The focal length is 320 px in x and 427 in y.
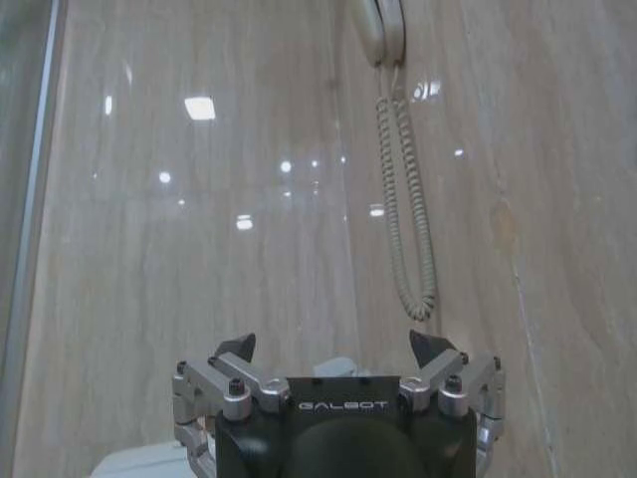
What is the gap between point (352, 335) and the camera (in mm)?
754

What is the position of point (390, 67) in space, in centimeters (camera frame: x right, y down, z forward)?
(10.0, -19.7, 47.5)

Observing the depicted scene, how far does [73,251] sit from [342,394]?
2.978 feet

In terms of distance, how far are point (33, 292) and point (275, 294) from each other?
575 millimetres

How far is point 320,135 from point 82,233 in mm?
626

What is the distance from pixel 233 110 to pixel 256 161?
13.4 centimetres

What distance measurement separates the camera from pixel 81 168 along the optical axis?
2.690ft

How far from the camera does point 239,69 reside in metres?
0.894

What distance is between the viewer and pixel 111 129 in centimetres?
84.5

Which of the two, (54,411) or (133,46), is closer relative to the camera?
(54,411)

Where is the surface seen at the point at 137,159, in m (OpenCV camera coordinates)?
(-0.480, -0.166, 0.828)

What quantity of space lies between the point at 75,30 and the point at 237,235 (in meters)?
0.679

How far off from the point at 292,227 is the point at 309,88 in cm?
30.4

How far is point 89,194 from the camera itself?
808 mm

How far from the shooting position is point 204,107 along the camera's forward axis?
0.864 meters

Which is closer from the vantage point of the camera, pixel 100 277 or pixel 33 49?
pixel 100 277

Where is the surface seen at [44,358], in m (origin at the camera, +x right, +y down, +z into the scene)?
(-0.637, 0.193, 0.726)

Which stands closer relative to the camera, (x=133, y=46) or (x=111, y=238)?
(x=111, y=238)

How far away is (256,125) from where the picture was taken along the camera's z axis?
0.856 m

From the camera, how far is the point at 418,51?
1.363 ft

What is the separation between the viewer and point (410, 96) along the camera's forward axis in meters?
0.452
